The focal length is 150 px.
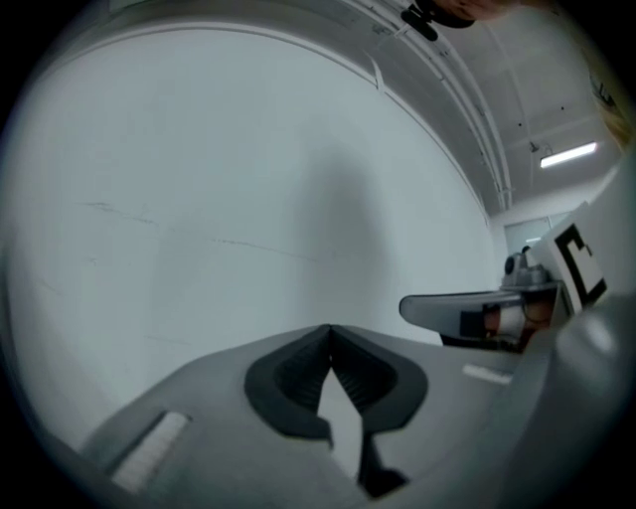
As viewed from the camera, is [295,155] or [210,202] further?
[295,155]

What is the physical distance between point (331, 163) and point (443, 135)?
6.338ft

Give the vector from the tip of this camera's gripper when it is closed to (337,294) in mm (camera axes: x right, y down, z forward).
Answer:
(17, 31, 175)

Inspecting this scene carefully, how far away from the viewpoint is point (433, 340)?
43.2cm

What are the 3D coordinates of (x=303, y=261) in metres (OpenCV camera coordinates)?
(-0.037, 0.018, 0.262)

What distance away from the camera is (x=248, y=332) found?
206mm

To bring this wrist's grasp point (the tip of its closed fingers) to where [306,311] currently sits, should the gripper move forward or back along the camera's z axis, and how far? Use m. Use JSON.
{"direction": "forward", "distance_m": 0.144}

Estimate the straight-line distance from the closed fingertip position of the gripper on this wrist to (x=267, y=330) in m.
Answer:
0.167

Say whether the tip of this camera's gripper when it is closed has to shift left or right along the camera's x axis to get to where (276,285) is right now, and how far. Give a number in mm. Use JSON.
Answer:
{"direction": "left", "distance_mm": 87}

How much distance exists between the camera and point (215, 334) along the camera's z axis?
7.18 inches

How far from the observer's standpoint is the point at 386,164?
424 mm

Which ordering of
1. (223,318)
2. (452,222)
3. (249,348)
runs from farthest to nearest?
(452,222) → (223,318) → (249,348)

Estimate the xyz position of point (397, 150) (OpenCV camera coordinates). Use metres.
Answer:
(0.284, -0.398, 0.487)

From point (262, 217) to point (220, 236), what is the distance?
76 millimetres

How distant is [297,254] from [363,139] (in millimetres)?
415

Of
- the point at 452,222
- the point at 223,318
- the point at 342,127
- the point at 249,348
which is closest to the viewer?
the point at 249,348

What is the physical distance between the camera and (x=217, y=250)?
20.1cm

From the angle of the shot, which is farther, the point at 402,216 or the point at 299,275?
the point at 402,216

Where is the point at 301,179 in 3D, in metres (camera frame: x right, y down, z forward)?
(-0.046, -0.145, 0.280)

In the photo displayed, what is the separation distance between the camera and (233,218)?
217 millimetres

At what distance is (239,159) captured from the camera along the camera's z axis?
0.227m

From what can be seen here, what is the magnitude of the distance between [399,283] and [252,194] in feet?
1.305

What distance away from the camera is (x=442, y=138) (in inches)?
43.12

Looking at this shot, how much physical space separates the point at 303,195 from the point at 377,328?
337mm

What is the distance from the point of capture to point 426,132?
0.814 m

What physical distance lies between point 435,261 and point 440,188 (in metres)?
0.472

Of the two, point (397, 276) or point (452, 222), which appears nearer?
point (397, 276)
